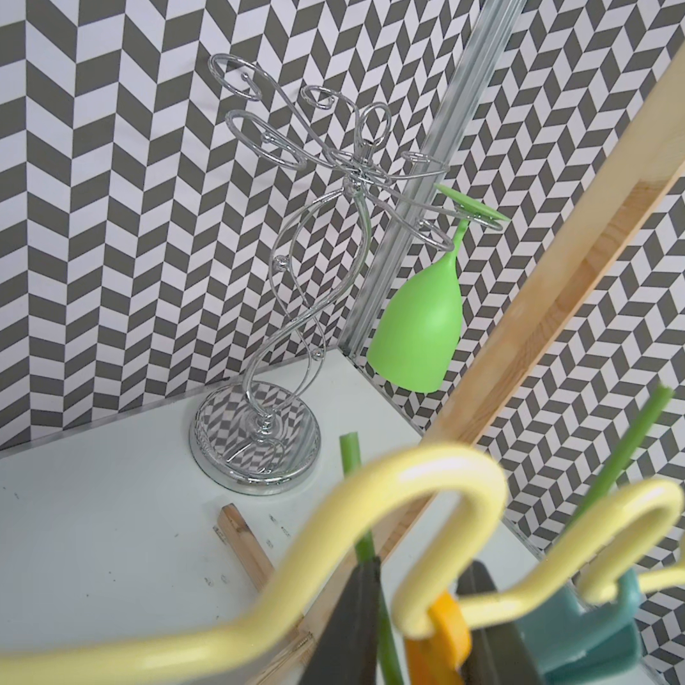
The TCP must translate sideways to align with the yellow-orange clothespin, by 0.3 inches right.
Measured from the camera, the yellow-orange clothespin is 2.9 inches away.
